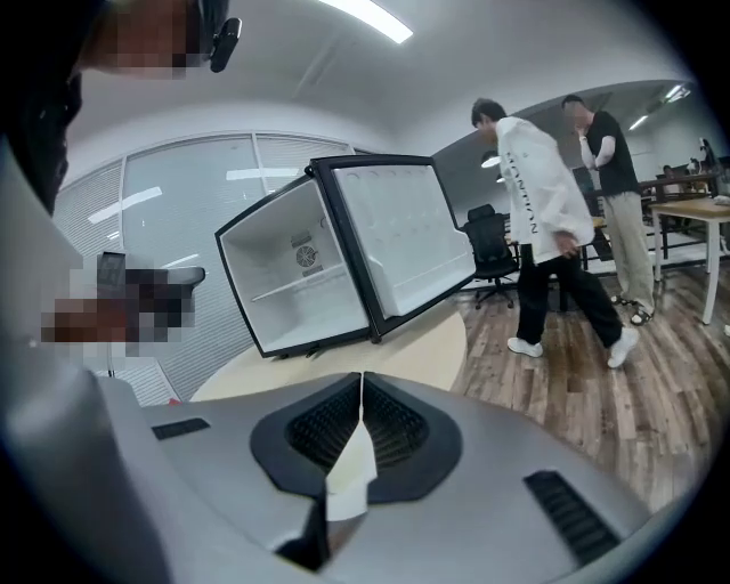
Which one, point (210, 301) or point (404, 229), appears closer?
point (404, 229)

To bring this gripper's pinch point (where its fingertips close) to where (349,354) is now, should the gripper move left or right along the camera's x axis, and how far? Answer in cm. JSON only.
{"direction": "left", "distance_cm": 3.4}

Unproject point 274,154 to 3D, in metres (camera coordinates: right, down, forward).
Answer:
(-0.802, -1.205, 1.183)

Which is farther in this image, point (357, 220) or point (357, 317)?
point (357, 317)

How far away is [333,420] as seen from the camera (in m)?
0.076

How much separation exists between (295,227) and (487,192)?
3.651 m

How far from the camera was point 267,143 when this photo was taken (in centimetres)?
114.3

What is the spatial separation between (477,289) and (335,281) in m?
2.330

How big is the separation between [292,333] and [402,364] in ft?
1.440

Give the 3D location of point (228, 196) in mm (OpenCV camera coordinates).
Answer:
(-991, -684, 967)

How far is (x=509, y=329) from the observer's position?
49.43 inches

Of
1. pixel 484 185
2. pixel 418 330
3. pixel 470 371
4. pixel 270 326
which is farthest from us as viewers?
pixel 484 185

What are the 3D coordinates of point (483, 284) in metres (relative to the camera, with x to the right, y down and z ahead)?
(1.702, -0.087, 2.200)

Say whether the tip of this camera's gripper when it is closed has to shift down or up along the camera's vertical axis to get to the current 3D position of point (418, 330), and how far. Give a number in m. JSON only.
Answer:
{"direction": "down", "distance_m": 0.052}

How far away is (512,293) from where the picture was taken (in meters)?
1.761

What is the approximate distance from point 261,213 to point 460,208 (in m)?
3.720

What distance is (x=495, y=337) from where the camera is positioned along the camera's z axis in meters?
1.254

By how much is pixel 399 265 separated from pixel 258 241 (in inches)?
22.23

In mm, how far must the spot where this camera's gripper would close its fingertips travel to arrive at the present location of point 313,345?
427

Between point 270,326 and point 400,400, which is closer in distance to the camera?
point 400,400

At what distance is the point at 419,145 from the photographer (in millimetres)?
2087

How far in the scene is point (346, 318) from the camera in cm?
54.6

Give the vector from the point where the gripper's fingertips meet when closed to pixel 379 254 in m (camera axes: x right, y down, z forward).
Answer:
(0.040, -0.137, 0.290)

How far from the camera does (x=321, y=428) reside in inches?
2.62

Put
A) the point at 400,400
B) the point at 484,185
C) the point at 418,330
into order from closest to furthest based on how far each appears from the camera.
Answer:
the point at 400,400 → the point at 418,330 → the point at 484,185

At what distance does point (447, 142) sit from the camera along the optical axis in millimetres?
1814

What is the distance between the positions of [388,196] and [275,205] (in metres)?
0.323
